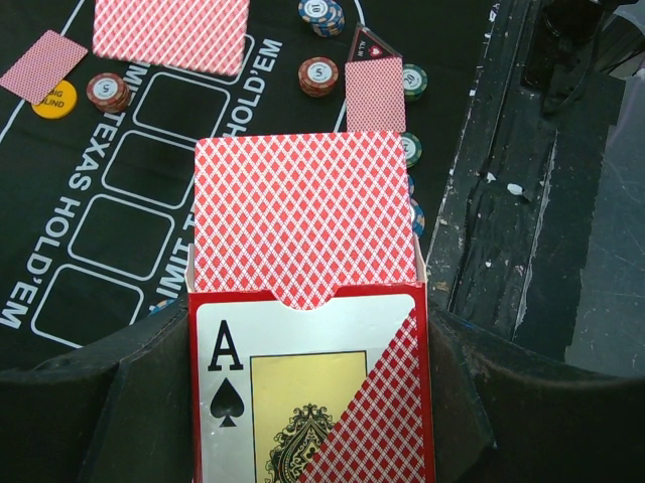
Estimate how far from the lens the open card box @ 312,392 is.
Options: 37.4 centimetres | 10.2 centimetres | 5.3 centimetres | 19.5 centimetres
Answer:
10.2 centimetres
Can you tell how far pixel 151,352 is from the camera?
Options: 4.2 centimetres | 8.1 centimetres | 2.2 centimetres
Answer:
8.1 centimetres
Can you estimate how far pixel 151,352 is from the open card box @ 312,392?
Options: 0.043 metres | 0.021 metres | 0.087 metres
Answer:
0.043 metres
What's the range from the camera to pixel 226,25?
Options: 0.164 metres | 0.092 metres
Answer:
0.164 metres
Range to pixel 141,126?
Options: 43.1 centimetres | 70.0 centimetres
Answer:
43.1 centimetres
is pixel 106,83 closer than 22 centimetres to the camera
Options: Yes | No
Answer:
No
